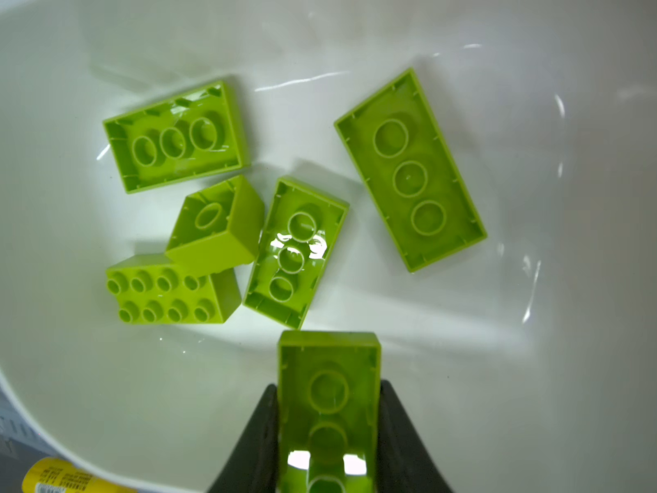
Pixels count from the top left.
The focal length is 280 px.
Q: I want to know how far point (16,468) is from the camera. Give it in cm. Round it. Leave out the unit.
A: 28
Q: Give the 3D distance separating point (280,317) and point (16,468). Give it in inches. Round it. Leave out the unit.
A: 15
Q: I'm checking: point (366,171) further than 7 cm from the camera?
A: yes
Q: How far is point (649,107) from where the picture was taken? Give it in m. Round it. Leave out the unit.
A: 0.10
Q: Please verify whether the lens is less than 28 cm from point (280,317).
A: yes
